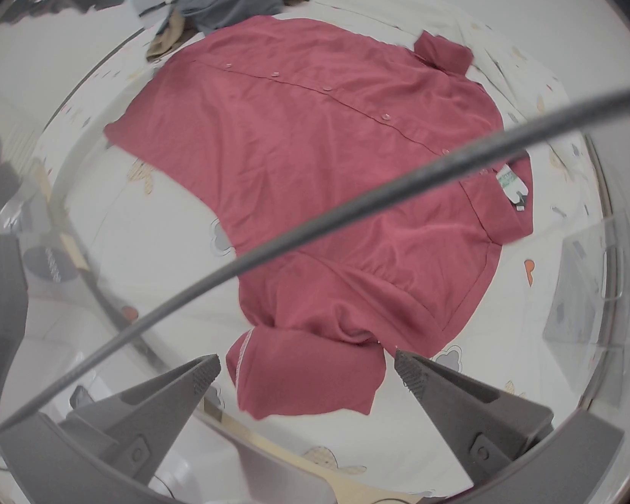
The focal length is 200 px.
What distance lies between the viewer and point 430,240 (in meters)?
0.185

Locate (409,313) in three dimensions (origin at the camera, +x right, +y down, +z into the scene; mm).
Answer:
(87, 55, 166)

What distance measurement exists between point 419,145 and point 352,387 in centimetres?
27.4

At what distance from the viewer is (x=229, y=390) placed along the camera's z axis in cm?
16.6

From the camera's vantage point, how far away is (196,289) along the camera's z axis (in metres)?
0.182

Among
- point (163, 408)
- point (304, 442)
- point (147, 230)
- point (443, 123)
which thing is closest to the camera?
point (163, 408)

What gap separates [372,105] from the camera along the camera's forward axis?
9.06 inches

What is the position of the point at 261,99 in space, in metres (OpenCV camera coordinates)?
(-0.073, -0.212, 0.228)

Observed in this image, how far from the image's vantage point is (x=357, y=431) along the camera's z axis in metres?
0.159

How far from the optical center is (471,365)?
172 millimetres

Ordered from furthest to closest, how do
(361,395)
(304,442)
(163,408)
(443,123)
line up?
(443,123) > (304,442) > (361,395) > (163,408)

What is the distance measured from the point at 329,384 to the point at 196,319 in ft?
0.491

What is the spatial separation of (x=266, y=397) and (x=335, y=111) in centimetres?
30.3

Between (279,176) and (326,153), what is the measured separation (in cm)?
5.9

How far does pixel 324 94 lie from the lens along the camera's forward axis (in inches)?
9.09

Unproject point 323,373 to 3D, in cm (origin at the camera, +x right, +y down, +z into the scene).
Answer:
(0.6, 7.7, 11.3)

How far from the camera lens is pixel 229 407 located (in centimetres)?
16.2

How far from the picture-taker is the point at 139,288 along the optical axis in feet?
0.596

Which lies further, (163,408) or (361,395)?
(361,395)

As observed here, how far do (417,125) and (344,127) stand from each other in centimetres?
10.7

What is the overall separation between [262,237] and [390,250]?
0.401 feet

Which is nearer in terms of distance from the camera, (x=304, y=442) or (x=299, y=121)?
(x=304, y=442)

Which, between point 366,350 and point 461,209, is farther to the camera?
point 461,209
